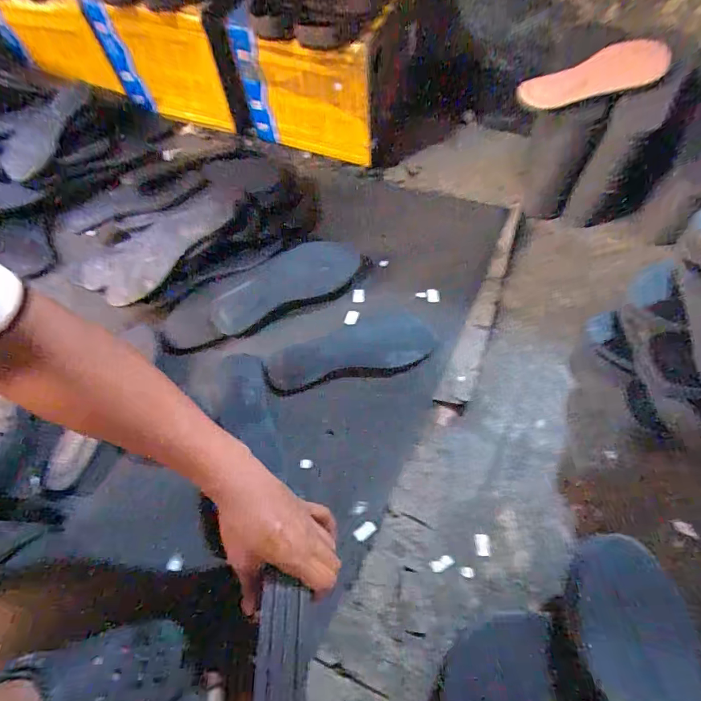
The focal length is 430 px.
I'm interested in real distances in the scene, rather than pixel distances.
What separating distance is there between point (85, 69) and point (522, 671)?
4.353 ft

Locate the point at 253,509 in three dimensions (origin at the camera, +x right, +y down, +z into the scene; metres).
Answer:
(-0.091, 0.149, 0.402)

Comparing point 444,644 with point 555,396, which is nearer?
point 444,644

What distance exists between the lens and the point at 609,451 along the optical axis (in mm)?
558

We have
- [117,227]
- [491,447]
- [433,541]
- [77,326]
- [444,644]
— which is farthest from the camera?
[117,227]

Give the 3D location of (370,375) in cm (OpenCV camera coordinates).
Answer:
(2.9, 3.6, 63.0)

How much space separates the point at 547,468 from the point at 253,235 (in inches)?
21.89

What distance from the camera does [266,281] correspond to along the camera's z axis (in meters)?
0.696

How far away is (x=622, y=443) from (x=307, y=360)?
439 mm

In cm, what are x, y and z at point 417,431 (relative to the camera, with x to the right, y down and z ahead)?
(9.3, 11.2, 59.4)

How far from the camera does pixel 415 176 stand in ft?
2.697

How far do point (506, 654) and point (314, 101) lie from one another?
0.880m

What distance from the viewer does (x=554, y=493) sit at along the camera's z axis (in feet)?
1.787

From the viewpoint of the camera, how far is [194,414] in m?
0.409

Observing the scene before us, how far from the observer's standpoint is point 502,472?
22.15 inches

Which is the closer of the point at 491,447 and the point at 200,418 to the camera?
the point at 200,418

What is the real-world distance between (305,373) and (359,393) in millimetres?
85

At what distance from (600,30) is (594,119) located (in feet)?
0.684

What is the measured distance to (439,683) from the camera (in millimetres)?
448

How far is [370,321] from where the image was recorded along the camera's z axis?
677 mm

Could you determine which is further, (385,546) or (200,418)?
(385,546)

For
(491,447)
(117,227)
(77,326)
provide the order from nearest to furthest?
(77,326) < (491,447) < (117,227)

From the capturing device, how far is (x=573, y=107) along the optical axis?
63.4 cm
